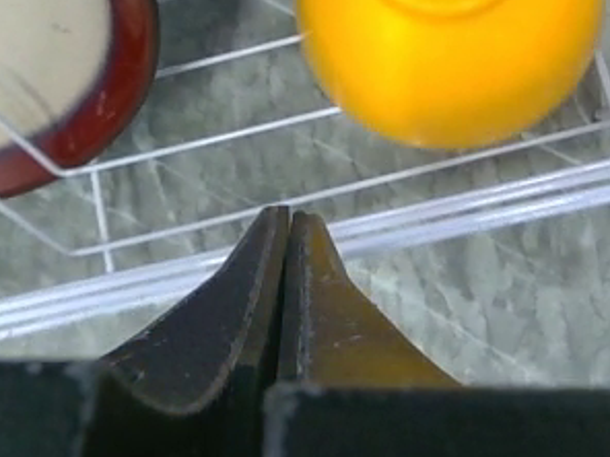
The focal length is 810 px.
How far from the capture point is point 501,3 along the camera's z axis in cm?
22.9

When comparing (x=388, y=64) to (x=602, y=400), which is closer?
(x=602, y=400)

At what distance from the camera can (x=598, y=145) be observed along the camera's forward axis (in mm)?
299

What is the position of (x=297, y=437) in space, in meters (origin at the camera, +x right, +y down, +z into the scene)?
(0.000, 0.008, 0.033)

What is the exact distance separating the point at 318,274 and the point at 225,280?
12 millimetres

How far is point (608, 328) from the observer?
297mm

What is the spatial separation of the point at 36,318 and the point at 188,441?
0.309 m

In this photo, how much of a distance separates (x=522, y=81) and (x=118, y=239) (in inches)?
7.08

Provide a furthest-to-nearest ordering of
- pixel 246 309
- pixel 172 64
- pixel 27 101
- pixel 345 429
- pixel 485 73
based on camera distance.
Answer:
pixel 172 64
pixel 27 101
pixel 485 73
pixel 246 309
pixel 345 429

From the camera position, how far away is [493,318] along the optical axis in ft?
1.001

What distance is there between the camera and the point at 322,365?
8.1cm

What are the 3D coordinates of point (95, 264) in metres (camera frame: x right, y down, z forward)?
(-0.085, 0.014, 0.335)

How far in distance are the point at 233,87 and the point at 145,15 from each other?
0.085m

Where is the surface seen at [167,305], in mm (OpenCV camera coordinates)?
(-55, 30, 330)

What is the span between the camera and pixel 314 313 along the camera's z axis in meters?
0.095

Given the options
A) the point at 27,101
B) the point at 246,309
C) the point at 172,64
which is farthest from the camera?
the point at 172,64

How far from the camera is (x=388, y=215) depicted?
0.312 meters

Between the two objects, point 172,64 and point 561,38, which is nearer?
point 561,38

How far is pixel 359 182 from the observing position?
31.6cm

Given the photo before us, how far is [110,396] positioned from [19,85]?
26.8 cm

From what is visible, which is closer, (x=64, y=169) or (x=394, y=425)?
(x=394, y=425)

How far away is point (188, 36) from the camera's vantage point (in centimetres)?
33.1

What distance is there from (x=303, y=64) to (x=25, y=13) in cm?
11.1
